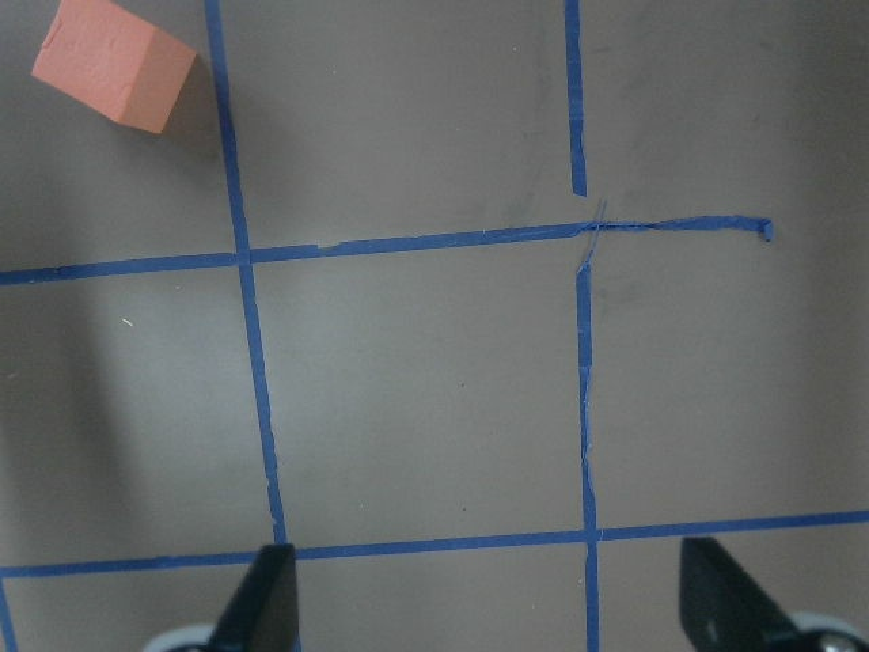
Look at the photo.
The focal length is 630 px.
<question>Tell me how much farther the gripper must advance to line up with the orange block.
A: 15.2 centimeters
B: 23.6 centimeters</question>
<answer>B</answer>
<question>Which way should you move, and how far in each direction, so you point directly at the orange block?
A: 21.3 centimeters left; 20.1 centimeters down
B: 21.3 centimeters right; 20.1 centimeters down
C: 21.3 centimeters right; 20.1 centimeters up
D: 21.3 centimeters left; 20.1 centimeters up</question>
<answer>D</answer>
